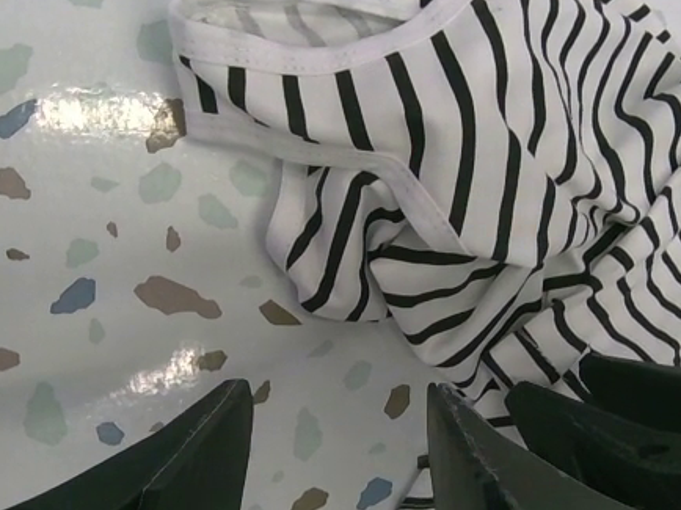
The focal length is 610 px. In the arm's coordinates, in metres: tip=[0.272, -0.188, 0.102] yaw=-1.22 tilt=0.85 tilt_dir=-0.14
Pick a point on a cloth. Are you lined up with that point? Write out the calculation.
Cloth: at (509, 176)
Where the gripper would land if it went straight down: (229, 332)
Offset right in the image ≈ 0.075 m
Offset up in the image ≈ 0.057 m
Image right, in the arm's axes = (cos(yaw), sin(yaw)) = (cos(-1.22), sin(-1.22)) = (0.344, -0.939)
Image up, in the arm's axes = (-sin(yaw), cos(yaw)) = (0.939, 0.344)
Move = offset right · image right + offset up · image up = 0.075 · (0.344, -0.939) + 0.057 · (0.939, 0.344) = (0.079, -0.051) m
New position = tip + move = (0.272, -0.188) + (0.079, -0.051) = (0.351, -0.239) m
Length of the move = √(0.079² + (-0.051)²) = 0.094 m
Lined up (within 0.02 m)? 0.094 ≥ 0.02, so no
